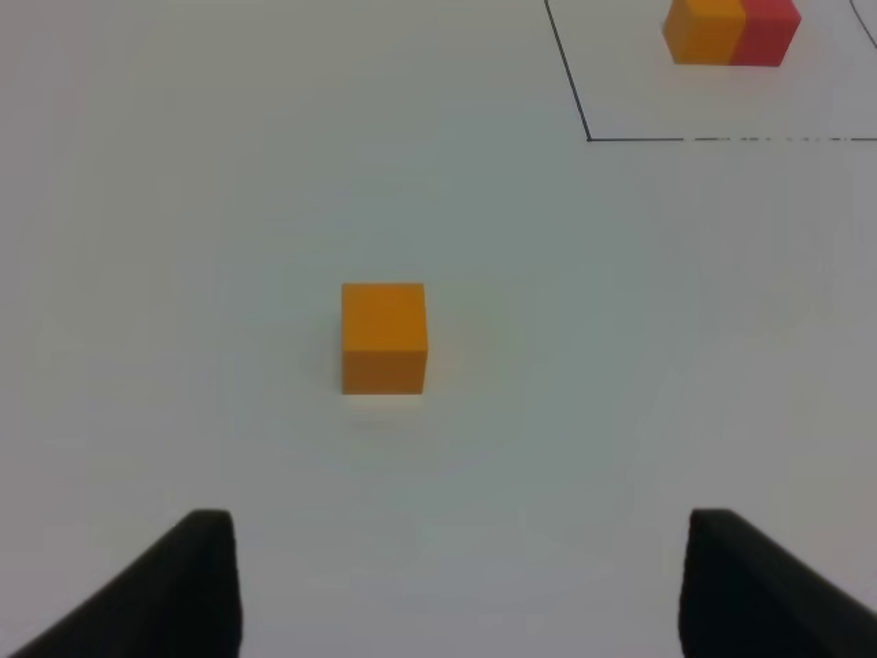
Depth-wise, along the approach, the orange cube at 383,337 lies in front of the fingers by 0.249 m.
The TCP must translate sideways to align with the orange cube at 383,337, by 0.031 m left.
